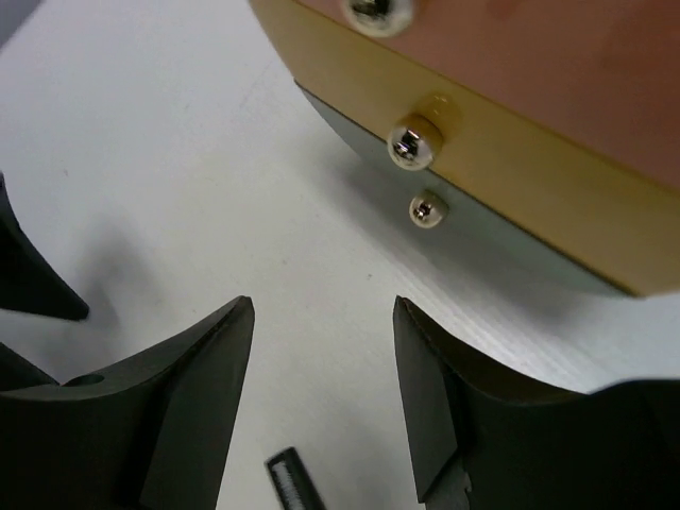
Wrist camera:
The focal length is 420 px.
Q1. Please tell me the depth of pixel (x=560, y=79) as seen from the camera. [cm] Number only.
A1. 10.2

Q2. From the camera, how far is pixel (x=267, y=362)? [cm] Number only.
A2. 31.7

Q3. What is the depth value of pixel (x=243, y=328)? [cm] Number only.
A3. 13.7

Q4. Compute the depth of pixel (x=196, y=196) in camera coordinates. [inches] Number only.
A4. 14.9

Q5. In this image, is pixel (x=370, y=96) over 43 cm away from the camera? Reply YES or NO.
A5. NO.

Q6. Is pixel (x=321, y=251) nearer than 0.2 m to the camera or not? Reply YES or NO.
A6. NO.

